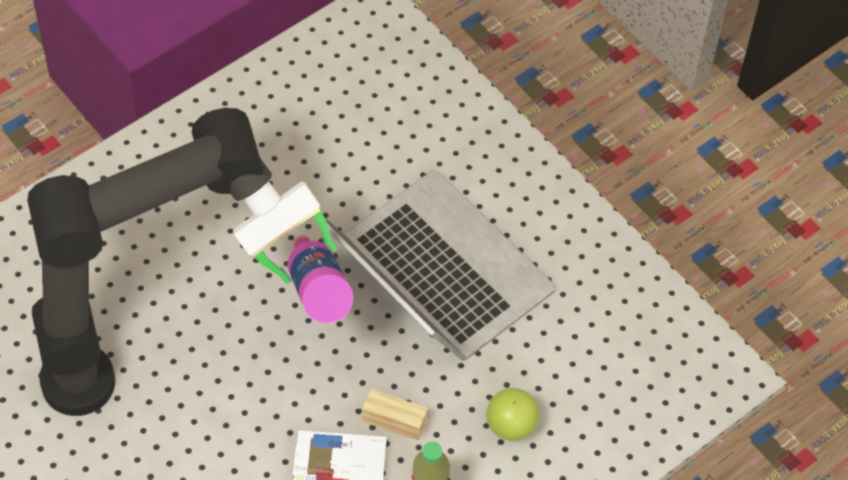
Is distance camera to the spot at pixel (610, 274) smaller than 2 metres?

No

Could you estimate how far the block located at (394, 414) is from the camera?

3.30 metres

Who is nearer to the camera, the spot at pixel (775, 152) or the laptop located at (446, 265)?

The laptop located at (446, 265)

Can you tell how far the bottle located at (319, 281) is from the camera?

3.10 metres

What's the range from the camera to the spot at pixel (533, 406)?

3.29 metres

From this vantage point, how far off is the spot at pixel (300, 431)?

3.31 metres

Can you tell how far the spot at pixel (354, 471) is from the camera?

3.27 metres

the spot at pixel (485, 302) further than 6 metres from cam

No

